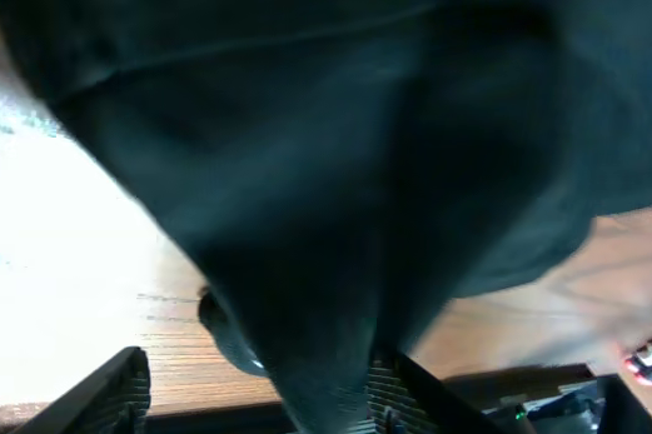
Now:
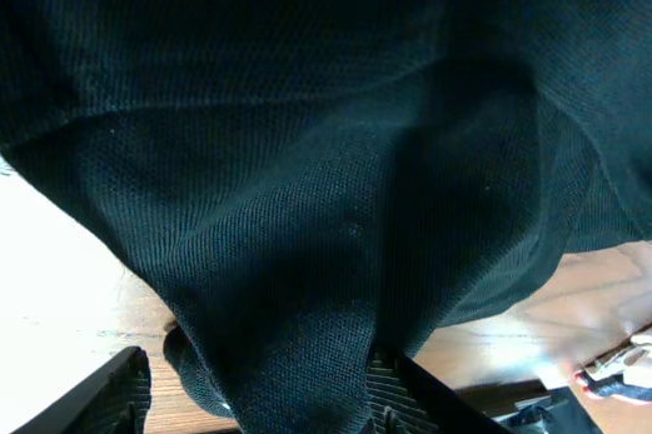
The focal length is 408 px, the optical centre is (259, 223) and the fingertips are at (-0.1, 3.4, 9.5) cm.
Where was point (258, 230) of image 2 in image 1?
[279, 193]
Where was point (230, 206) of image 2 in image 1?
[255, 162]
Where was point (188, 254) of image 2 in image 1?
[217, 218]
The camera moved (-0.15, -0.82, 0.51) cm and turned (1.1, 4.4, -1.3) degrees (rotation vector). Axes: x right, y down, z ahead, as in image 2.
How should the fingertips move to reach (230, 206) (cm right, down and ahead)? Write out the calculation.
Same point in image 1: (255, 162)
Lens distortion: small
Corrected for the turn = (255, 162) rotated by (-1.1, -4.4, 1.3) degrees = (225, 169)
Shift in y = 169 - 206 = -37 px
Pixels from centre = 169 - 223 = -54 px
Depth = (focal length · move down - pixels from centre · move ahead) / shift = (408 · (-0.82) - (-54) · 0.51) / (-37) = (-334.56 - (-27.54)) / (-37) = -307.02 / (-37) = 8.3 cm
Right of the camera = (x - centre x) · depth / focal length = (230 - 259) · 8.3 / 408 = -0.6 cm
Down from the camera = (y - centre y) · depth / focal length = (206 - 223) · 8.3 / 408 = -0.3 cm
From the fingertips = (right, down, depth) - fingertips = (-0.6, -0.3, 8.3) - (-0.1, 3.4, 9.5) = (-0.5, -3.7, -1.2) cm
Between the fingers? no
